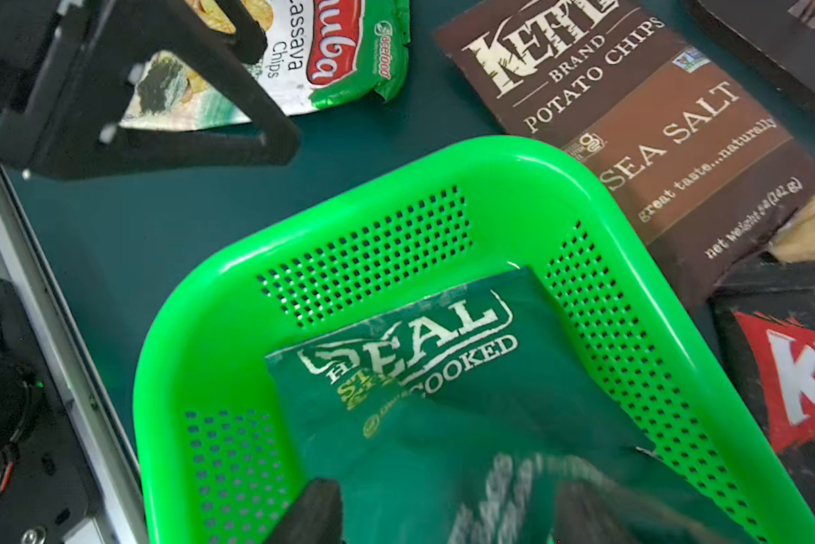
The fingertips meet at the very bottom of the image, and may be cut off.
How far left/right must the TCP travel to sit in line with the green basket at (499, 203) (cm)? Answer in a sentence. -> The lateral move that lines the hand up with the green basket at (499, 203) is 3.6 centimeters to the right.
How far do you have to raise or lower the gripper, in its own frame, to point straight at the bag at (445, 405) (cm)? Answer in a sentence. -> The gripper's vertical error to the bag at (445, 405), expressed in its own frame, is 8.0 centimeters down.
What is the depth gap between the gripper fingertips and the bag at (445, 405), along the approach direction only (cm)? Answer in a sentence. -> Depth-wise, along the approach, the bag at (445, 405) lies in front of the fingers by 10.8 centimeters.
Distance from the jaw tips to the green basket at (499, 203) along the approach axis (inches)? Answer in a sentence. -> Projected onto the approach axis, the distance from the fingertips to the green basket at (499, 203) comes to 8.4 inches.
